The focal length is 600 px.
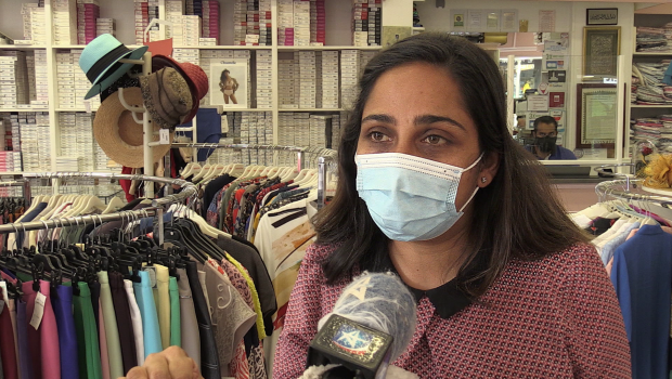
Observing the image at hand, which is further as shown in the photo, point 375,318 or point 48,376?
point 48,376

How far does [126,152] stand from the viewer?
3121 millimetres

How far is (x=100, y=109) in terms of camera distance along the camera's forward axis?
2.98 meters

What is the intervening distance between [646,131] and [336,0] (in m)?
3.30

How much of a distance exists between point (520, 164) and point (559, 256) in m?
0.21

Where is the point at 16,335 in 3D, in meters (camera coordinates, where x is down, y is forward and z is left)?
(0.34, 1.41, 0.75)

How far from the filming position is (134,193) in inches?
134

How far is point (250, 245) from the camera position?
217 centimetres

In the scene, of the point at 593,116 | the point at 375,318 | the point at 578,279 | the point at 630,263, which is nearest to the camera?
the point at 375,318

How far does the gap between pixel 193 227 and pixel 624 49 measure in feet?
17.4

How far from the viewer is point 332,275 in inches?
44.6

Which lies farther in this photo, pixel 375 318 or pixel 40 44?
pixel 40 44

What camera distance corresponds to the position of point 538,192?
1181 millimetres

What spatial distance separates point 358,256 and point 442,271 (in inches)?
6.4

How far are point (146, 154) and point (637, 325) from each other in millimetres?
2225

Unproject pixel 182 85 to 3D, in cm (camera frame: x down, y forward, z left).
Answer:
(-49, 280, 71)

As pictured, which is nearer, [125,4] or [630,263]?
[630,263]

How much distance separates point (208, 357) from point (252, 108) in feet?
12.4

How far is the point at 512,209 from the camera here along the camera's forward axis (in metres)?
1.12

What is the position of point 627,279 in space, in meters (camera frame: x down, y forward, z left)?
(0.30, 2.01, -0.97)

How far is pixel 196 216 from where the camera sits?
90.1 inches

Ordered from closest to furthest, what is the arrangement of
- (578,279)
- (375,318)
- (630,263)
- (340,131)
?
1. (375,318)
2. (578,279)
3. (340,131)
4. (630,263)

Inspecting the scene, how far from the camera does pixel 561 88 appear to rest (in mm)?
4910
